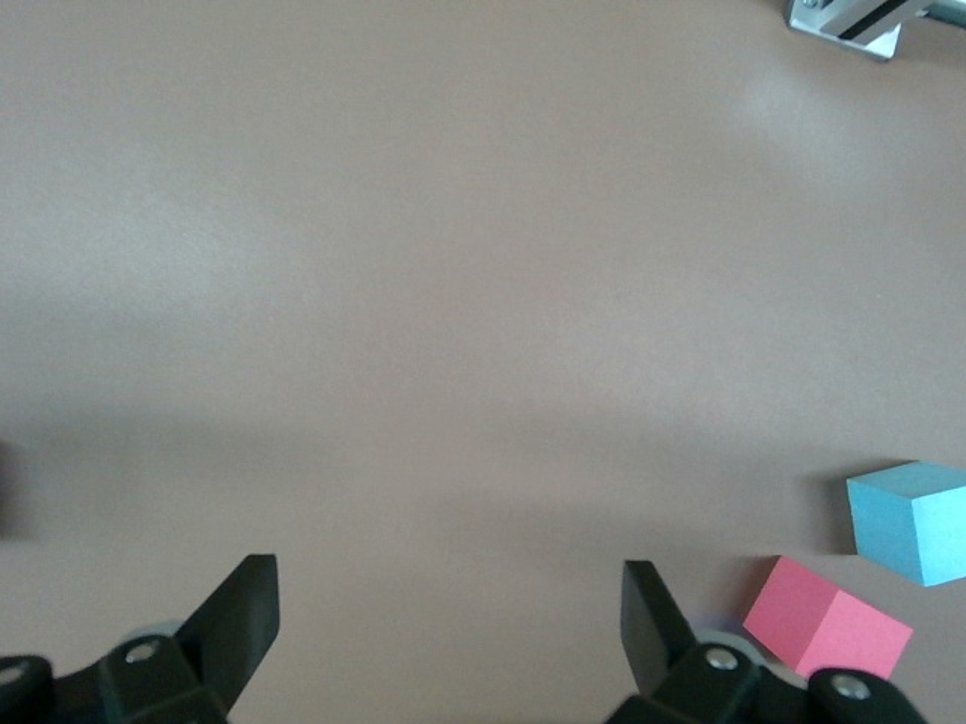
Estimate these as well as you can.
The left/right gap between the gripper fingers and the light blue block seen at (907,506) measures 0.28 m to the right.
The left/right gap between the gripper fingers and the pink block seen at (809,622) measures 0.21 m to the right.
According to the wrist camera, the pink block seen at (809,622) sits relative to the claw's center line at 0.12 m down.
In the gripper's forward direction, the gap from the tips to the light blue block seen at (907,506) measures 0.20 m.
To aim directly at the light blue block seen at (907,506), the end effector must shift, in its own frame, down.
